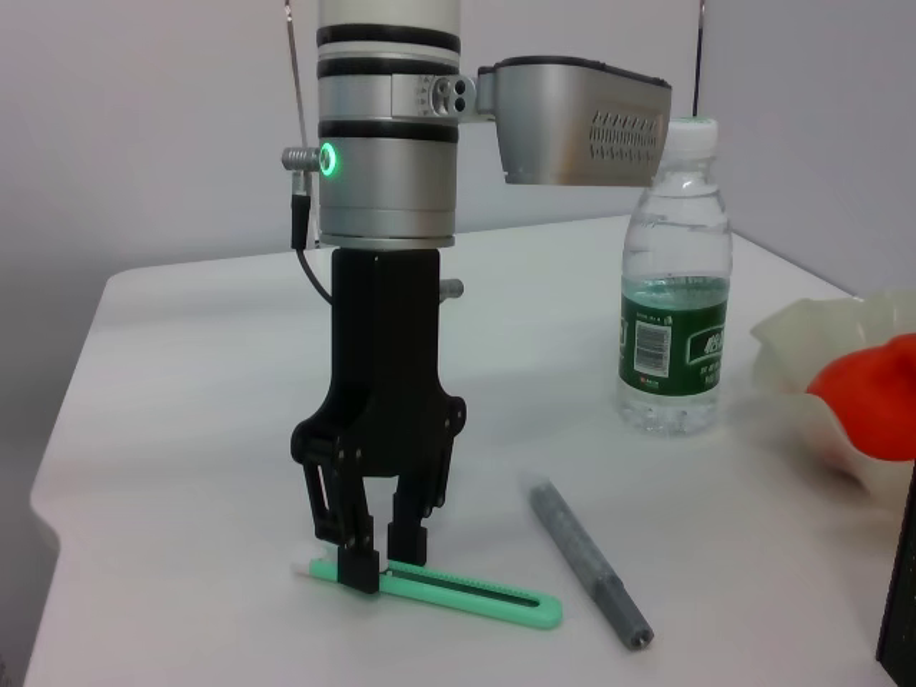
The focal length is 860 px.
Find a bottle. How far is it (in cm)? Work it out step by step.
Location: (676, 286)
Edges: (672, 428), (681, 119)
Size in pixels = sqrt((681 - 672)^2 + (428 - 119)^2) = 309 px
True size: about 17.7 cm
Depth = focal length * true size / size in pixels = 860 * 17.7 / 309 = 49.3 cm
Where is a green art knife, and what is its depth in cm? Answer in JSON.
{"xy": [455, 590], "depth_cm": 38.8}
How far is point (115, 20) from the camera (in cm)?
75.8
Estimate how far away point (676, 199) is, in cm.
47.5
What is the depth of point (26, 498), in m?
0.91
